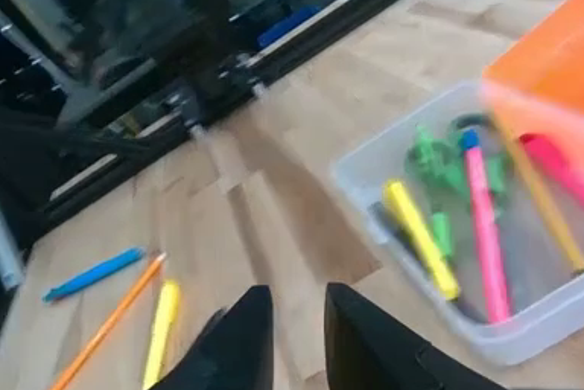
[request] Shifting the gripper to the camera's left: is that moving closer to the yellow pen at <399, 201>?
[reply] No
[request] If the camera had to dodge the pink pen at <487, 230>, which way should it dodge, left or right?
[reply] Left
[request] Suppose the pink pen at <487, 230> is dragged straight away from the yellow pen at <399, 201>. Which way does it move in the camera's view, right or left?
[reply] Right
